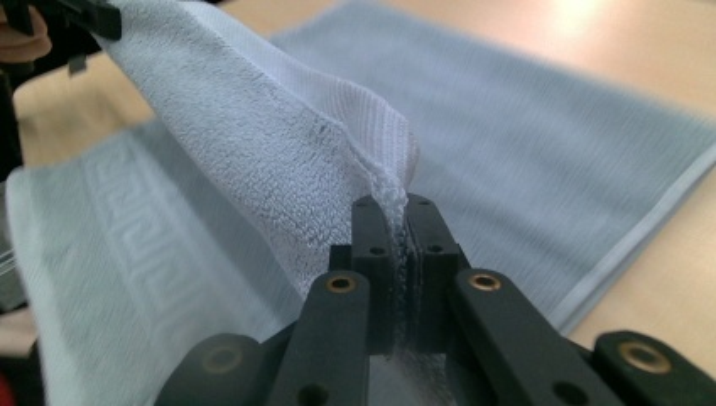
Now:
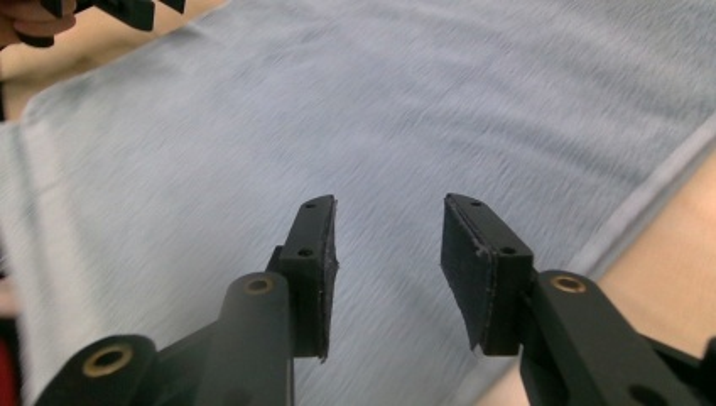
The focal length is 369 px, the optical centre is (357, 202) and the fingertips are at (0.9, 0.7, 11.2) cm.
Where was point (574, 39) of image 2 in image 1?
[543, 129]
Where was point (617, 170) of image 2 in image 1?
[570, 257]
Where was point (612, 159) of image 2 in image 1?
[566, 247]
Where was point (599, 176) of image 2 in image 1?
[555, 262]
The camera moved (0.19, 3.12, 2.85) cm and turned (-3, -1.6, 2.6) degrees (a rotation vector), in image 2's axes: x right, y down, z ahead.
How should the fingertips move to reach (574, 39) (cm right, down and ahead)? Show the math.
In image 1: (543, 129)
Lens distortion: small
With the camera's turn undone = (543, 129) rotated by (3, 1.6, -2.6) degrees = (554, 99)
Parallax in y = 99 - 39 = 60 px
Pixels from centre = 99 - 202 = -103 px
Depth = (focal length · move down - pixels from centre · move ahead) / parallax = (369 · 3.12 - (-103) · 2.85) / 60 = (1151.28 - (-293.55)) / 60 = 1444.83 / 60 = 24.1 cm
Right of the camera ≈ 14.4 cm
Down from the camera ≈ -10.7 cm
From the fingertips = (right, down, depth) - fingertips = (14.4, -10.7, 24.1) - (0.9, 0.7, 11.2) = (13.5, -11.4, 12.9) cm
Between the fingers? no
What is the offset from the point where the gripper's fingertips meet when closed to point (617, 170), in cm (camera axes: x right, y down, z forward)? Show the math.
In image 1: (570, 257)
Lens distortion: small
With the camera's turn undone = (570, 257) rotated by (3, 1.6, -2.6) degrees = (585, 228)
Parallax in y = 228 - 170 = 58 px
Pixels from centre = 228 - 202 = 26 px
Depth = (focal length · move down - pixels from centre · move ahead) / parallax = (369 · 3.12 - 26 · 2.85) / 58 = (1151.28 - 74.1) / 58 = 1077.18 / 58 = 18.6 cm
Right of the camera ≈ 13.3 cm
Down from the camera ≈ -1.7 cm
From the fingertips = (right, down, depth) - fingertips = (13.3, -1.7, 18.6) - (0.9, 0.7, 11.2) = (12.4, -2.4, 7.4) cm
Between the fingers? no
